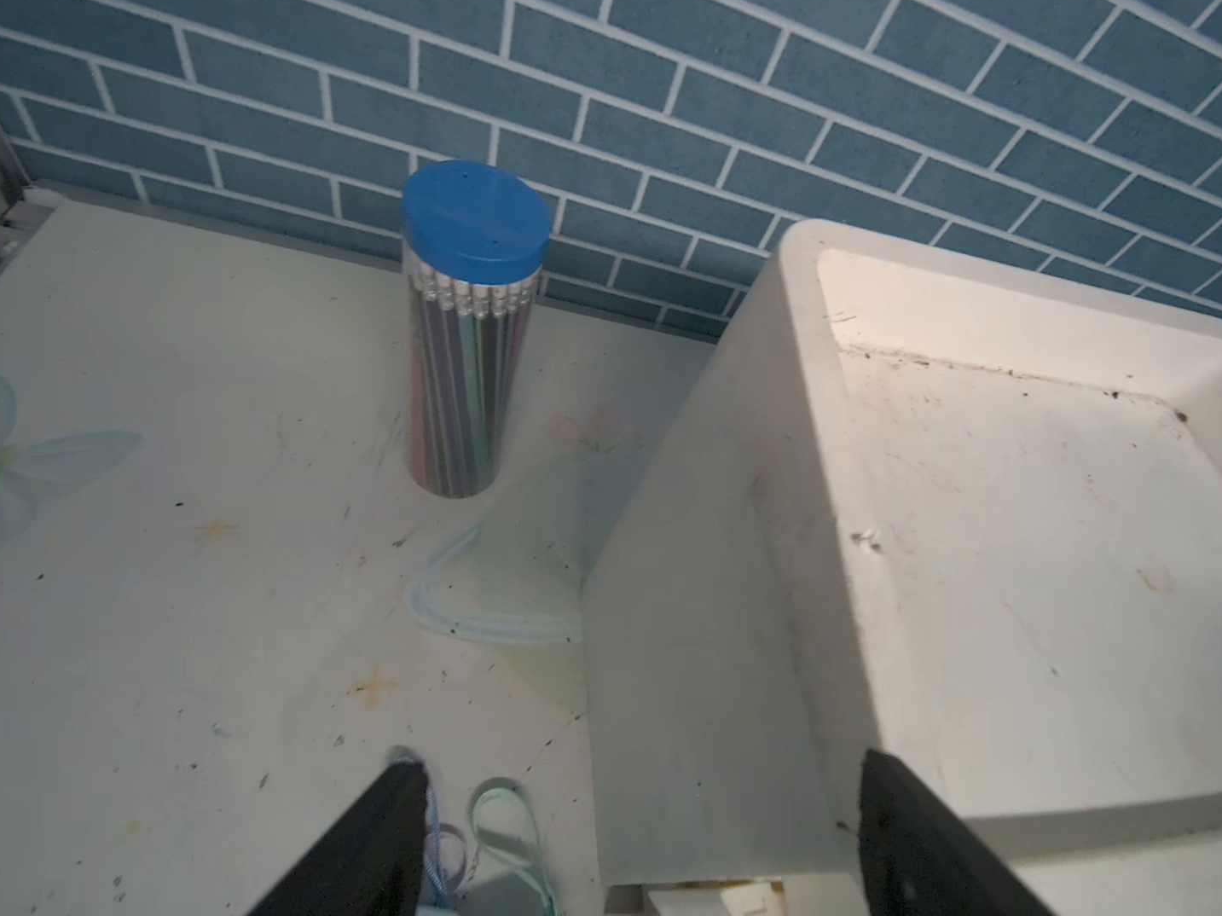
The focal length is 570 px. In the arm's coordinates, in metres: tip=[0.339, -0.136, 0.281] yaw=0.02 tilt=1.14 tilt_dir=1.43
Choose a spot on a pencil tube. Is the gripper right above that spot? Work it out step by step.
Pencil tube: at (472, 355)
Going straight down, the gripper lands at: (465, 860)
Offset right in the image ≈ -0.047 m
Offset up in the image ≈ 0.197 m
Image right, in the arm's axes = (cos(yaw), sin(yaw)) = (cos(0.02), sin(0.02)) = (1.000, 0.020)
Image up, in the arm's axes = (-sin(yaw), cos(yaw)) = (-0.020, 1.000)
Move = offset right * image right + offset up * image up = -0.047 * (1.000, 0.020) + 0.197 * (-0.020, 1.000) = (-0.051, 0.196) m
Goal = tip + move = (0.339, -0.136) + (-0.051, 0.196) = (0.288, 0.060) m
Distance to move = sqrt((-0.051)^2 + 0.196^2) = 0.203 m
Lined up (within 0.02 m)? 0.203 >= 0.02, so no
